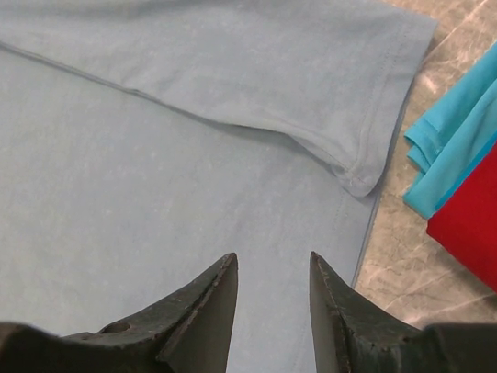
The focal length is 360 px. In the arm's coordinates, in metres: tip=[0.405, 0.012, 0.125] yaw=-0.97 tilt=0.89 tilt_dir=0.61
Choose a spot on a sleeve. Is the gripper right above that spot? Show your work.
Sleeve: at (351, 120)
Spot straight below the gripper: (282, 246)
Error right in the image ≈ 0.049 m
Error up in the image ≈ 0.088 m
Image right, in the arm's axes = (cos(yaw), sin(yaw)) = (cos(-0.97), sin(-0.97)) = (0.565, -0.825)
Image up, in the arm's axes = (-sin(yaw), cos(yaw)) = (0.825, 0.565)
Move = error right · image right + error up · image up = 0.049 · (0.565, -0.825) + 0.088 · (0.825, 0.565) = (0.100, 0.009) m
Goal = tip + move = (0.405, 0.012) + (0.100, 0.009) = (0.505, 0.021) m
Distance to move = √(0.100² + 0.009²) = 0.100 m
Lined up (within 0.02 m)? 0.100 ≥ 0.02, so no
